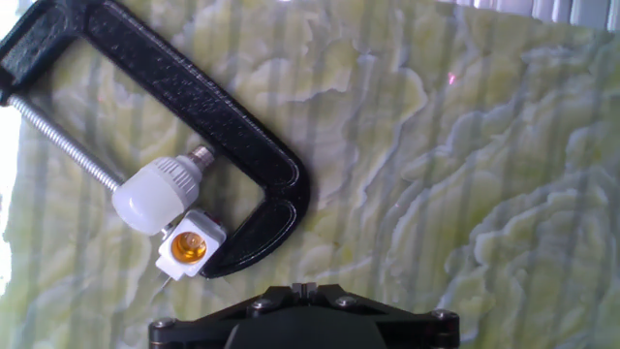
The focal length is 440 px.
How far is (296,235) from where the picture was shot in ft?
1.403

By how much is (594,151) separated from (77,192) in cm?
50.4

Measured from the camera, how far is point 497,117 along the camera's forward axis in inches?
17.03

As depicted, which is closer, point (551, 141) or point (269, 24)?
point (269, 24)

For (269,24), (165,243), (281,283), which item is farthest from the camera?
(281,283)

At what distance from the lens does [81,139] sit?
40.1cm

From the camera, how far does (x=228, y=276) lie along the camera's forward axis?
0.427 metres

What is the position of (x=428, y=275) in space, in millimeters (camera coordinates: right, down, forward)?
(117, 107, 444)

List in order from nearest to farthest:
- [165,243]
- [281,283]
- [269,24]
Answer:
[165,243]
[269,24]
[281,283]

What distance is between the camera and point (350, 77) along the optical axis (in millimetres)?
416

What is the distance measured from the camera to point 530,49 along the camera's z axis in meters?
0.428

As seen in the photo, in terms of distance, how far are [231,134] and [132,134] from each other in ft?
0.301

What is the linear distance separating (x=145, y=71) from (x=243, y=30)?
0.095 meters

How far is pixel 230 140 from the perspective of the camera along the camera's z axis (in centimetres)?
40.0

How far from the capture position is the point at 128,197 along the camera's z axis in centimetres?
35.0

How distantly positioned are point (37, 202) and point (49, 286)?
0.264 feet

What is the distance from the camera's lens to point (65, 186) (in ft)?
1.327

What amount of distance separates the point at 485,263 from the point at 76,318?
1.328ft

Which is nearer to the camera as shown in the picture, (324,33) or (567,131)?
(324,33)

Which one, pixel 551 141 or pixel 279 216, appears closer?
pixel 279 216

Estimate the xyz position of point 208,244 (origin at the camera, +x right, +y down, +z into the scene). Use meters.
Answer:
(-0.090, 0.064, 0.379)

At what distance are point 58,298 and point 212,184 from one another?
0.589ft

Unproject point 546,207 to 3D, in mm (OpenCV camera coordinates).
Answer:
(237, 38, 446)
